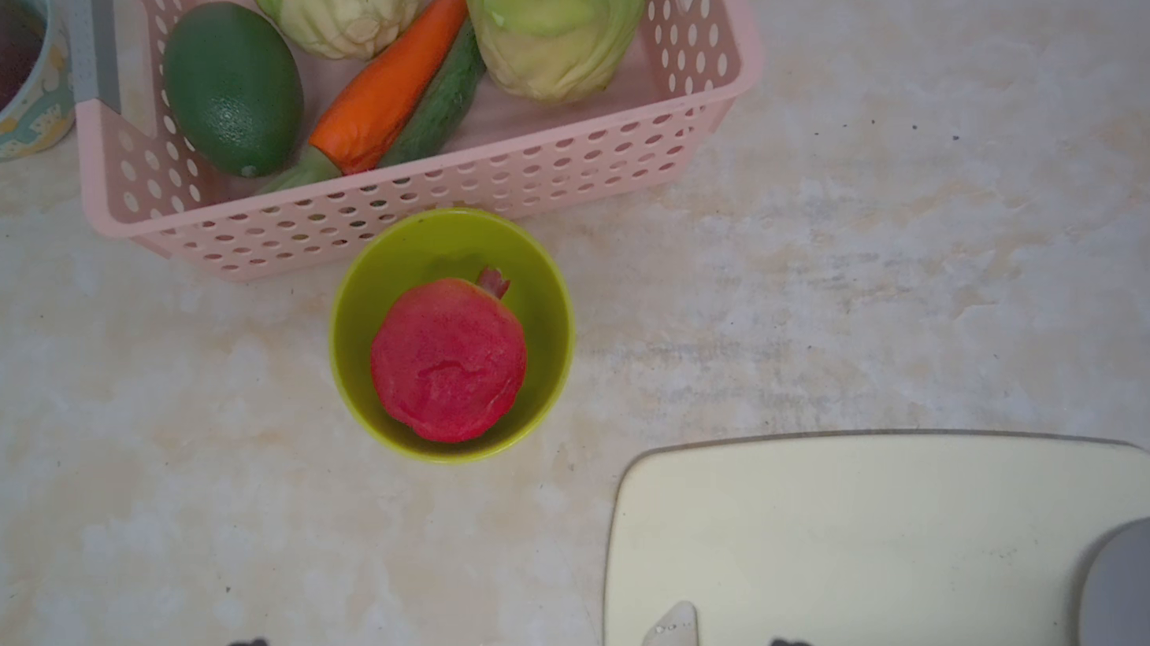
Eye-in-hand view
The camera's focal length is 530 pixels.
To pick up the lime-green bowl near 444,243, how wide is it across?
10.8 cm
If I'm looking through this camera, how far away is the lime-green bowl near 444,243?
25.9 cm
